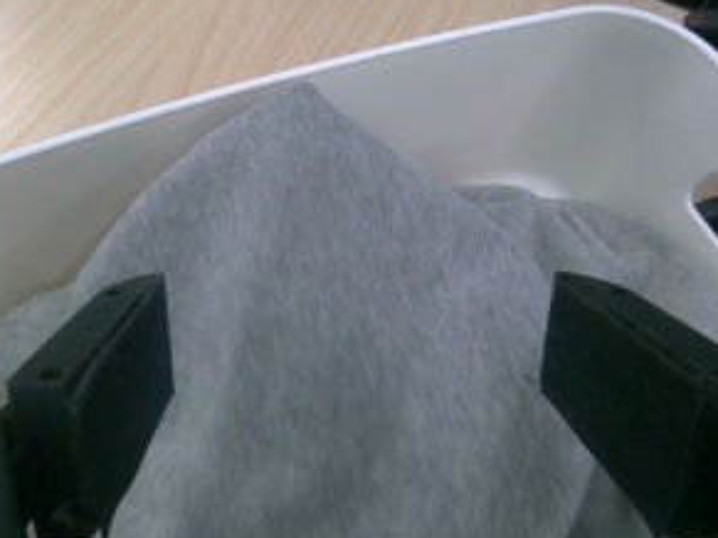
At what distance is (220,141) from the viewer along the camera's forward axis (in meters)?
0.149

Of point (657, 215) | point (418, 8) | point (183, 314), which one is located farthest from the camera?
point (418, 8)

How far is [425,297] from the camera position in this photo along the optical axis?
0.159 m

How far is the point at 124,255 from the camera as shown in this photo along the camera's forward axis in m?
0.145

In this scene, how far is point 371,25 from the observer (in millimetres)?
309

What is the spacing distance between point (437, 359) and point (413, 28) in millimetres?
227

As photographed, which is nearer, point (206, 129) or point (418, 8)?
point (206, 129)

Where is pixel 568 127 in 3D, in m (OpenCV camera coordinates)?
(0.087, -0.059, 0.234)

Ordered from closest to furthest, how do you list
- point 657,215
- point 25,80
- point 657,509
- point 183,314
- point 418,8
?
point 657,509 → point 183,314 → point 657,215 → point 25,80 → point 418,8

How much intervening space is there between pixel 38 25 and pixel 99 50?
4.1 centimetres

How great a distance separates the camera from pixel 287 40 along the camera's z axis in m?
0.296

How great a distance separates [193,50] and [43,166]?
6.53 inches

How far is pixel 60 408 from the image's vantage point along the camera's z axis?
61 mm

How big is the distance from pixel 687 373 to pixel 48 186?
162mm

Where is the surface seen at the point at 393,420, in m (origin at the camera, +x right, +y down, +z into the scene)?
(0.009, 0.042, 0.150)

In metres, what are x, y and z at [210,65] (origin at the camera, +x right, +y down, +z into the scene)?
(-0.080, -0.110, 0.283)

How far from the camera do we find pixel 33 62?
268 mm

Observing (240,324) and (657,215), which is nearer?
(240,324)

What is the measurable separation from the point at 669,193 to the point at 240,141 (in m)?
0.166

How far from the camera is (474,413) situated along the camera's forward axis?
15.0cm

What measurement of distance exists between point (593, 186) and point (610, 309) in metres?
0.175

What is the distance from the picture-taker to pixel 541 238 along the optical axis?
0.201 metres

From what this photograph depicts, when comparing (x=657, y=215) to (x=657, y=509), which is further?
(x=657, y=215)
